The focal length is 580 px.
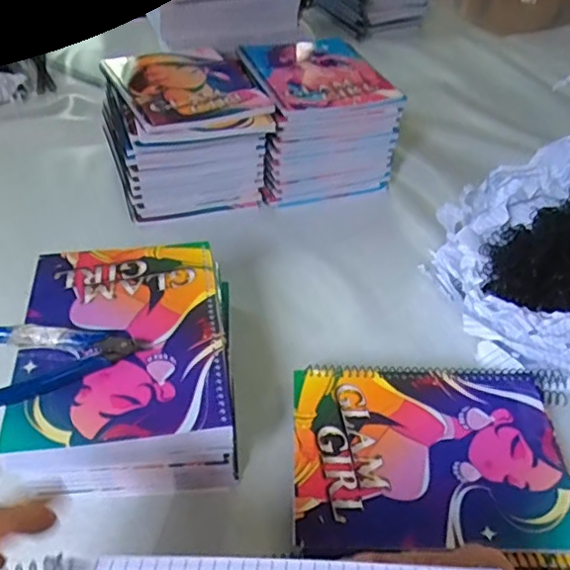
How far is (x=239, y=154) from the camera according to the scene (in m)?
0.67

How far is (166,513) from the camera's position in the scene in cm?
42.4

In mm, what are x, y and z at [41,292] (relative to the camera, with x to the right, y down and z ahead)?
(-194, 6, 465)

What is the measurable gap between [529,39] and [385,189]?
24.11 inches

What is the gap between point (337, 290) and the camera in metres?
0.61

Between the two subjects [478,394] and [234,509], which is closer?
[234,509]

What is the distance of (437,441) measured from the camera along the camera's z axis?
43.6 centimetres

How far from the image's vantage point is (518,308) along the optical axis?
1.599 feet

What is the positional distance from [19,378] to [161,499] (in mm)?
134

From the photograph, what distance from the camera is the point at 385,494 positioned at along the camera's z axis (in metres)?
0.40

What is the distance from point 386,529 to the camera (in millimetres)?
385

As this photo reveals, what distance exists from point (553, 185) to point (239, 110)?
0.34 meters

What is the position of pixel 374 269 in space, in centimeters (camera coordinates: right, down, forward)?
(9.7, -1.7, 63.1)

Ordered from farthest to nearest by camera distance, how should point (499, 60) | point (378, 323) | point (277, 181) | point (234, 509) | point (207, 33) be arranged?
point (499, 60) > point (207, 33) > point (277, 181) > point (378, 323) > point (234, 509)

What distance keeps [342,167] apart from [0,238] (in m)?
0.40

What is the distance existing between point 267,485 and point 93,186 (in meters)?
0.46

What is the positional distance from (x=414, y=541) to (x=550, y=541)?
91 millimetres

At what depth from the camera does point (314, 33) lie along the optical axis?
1.19 meters

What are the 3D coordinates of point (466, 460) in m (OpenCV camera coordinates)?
(0.132, 0.128, 0.424)

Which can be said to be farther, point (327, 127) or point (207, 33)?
point (207, 33)

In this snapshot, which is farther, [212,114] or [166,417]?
[212,114]

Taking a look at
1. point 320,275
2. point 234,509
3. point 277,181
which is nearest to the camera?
point 234,509

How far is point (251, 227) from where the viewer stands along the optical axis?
26.72 inches
